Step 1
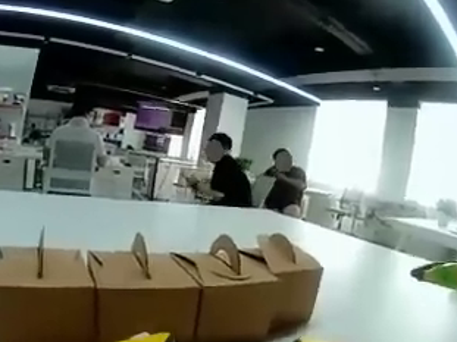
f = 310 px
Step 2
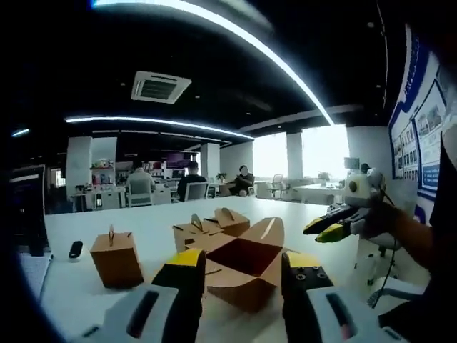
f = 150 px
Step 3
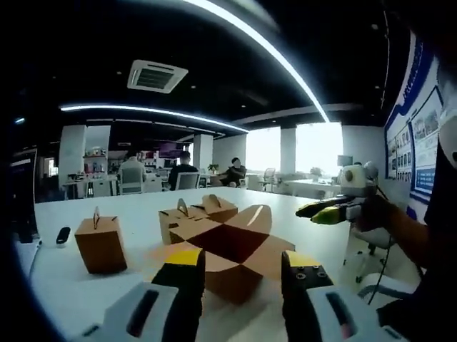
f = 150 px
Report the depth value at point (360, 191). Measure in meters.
I'd say 0.22 metres.
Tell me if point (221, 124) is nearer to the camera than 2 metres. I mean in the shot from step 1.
No
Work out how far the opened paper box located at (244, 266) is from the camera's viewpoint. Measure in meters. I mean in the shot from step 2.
0.28 metres from the camera.
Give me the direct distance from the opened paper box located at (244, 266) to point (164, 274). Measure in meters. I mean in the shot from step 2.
My estimate is 0.25 metres.
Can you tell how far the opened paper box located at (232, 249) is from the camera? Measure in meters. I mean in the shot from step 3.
Roughly 0.27 metres.
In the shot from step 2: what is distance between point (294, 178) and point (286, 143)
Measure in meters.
I get 1.19 metres.
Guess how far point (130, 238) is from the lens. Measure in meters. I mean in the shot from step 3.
Estimated at 0.31 metres.
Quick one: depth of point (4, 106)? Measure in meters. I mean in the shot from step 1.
About 2.97 metres from the camera.
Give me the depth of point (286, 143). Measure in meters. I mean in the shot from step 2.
Around 4.75 metres.
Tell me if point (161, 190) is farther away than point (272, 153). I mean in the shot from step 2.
No
